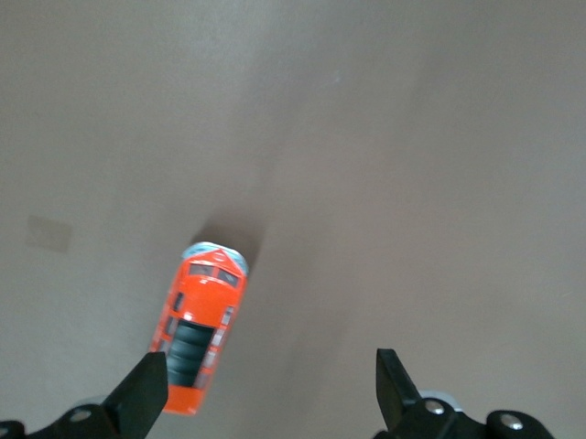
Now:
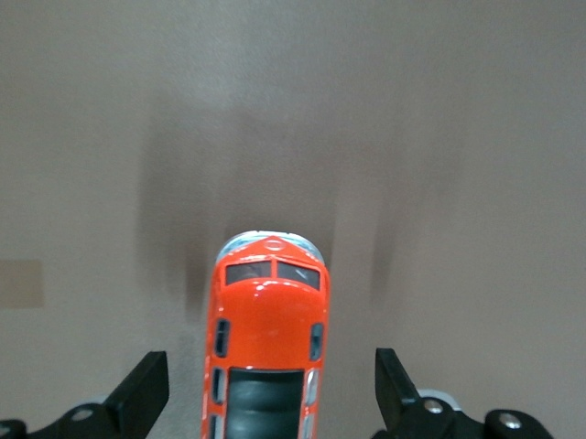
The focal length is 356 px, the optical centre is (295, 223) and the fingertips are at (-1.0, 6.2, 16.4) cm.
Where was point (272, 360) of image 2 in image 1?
[201, 319]
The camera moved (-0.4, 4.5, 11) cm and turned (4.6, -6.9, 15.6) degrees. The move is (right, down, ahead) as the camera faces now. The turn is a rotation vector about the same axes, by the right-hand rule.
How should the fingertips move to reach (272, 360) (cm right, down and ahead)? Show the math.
Match in image 1: (201, 319)
Lens distortion: small
Corrected for the turn = (201, 319) rotated by (-4.6, 6.9, -15.6) degrees = (276, 364)
Parallax in x = 276 - 272 = 4 px, too small to triangulate
Depth by eye ≈ 12.4 cm
Right of the camera = (x - centre x) × depth / focal length = (272 - 295) × 12.4 / 356 = -0.8 cm
Down from the camera = (y - centre y) × depth / focal length = (360 - 223) × 12.4 / 356 = 4.8 cm
From the fingertips = (right, down, depth) - fingertips = (-0.8, 4.8, 12.4) - (-1.0, 6.2, 16.4) = (0.2, -1.4, -4.0) cm
Is that point where the fingertips would close? maybe
